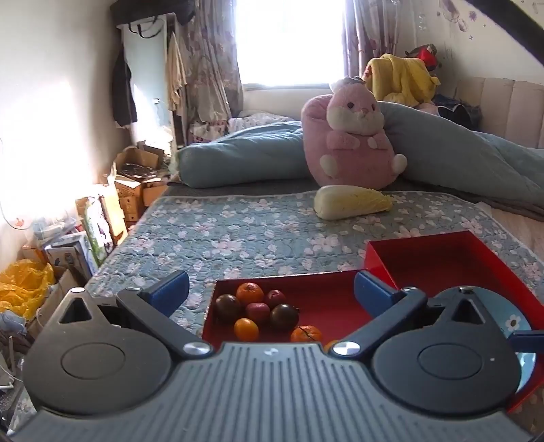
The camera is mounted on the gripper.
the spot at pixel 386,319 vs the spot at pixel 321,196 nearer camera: the spot at pixel 386,319
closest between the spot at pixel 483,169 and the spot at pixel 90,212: the spot at pixel 483,169
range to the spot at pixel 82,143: 139 cm
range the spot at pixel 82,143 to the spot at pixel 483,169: 224 cm
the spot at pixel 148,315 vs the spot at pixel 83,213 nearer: the spot at pixel 148,315
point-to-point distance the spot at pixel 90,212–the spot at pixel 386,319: 153 cm
